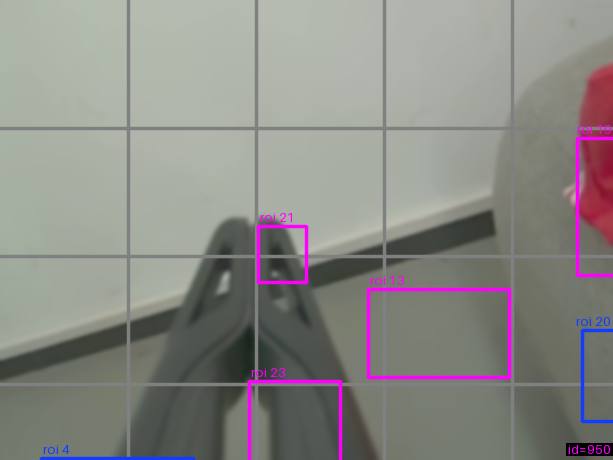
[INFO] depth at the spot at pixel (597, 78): 0.274 meters
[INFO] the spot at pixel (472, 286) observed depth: 0.748 meters
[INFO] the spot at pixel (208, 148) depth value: 0.707 meters
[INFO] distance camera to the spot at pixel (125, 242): 0.786 meters
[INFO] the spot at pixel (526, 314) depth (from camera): 0.487 meters
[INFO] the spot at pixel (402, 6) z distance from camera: 0.617 meters
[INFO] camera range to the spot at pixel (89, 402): 0.824 meters
